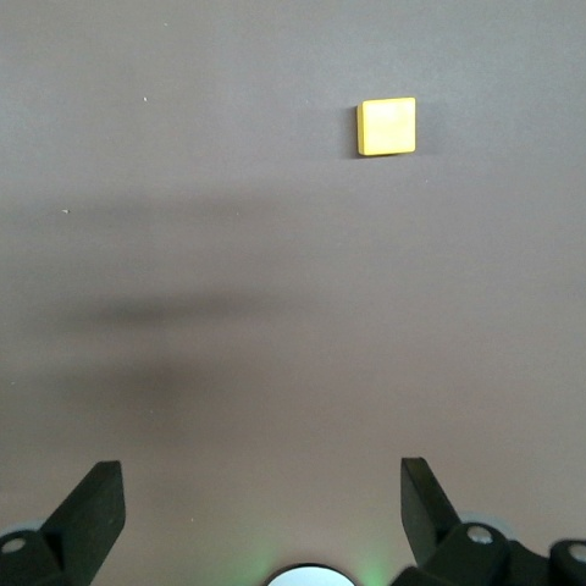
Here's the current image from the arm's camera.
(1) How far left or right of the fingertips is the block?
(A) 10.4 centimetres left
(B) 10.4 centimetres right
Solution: B
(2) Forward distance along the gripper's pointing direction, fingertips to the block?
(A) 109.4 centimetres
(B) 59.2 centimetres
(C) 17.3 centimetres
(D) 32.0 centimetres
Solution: D
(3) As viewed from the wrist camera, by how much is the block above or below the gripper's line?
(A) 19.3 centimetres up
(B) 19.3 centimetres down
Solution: A
